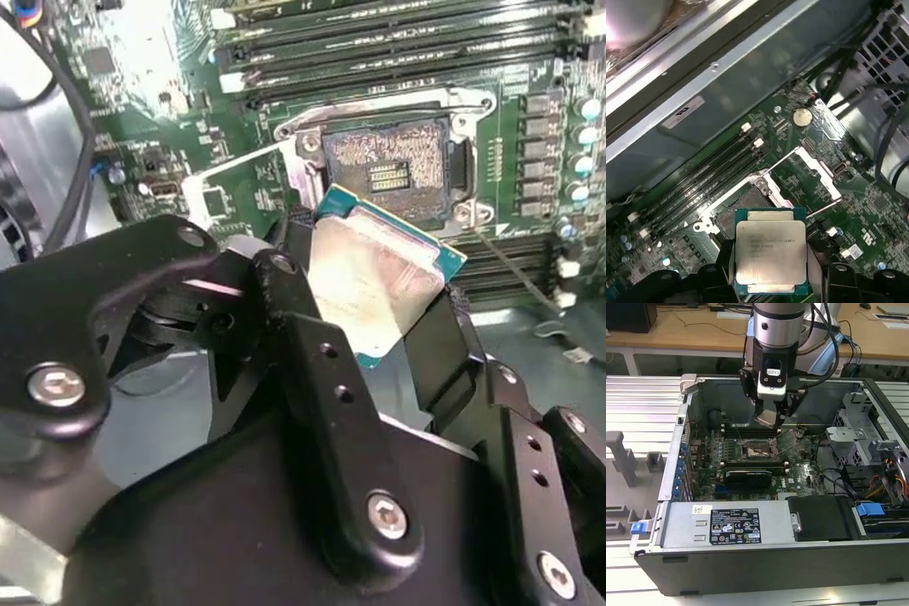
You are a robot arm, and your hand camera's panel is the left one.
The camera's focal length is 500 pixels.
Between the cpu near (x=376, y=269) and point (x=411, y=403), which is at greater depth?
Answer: Point (x=411, y=403)
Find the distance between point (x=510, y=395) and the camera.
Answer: 10.9 centimeters
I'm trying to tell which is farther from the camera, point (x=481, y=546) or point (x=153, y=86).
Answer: Point (x=153, y=86)
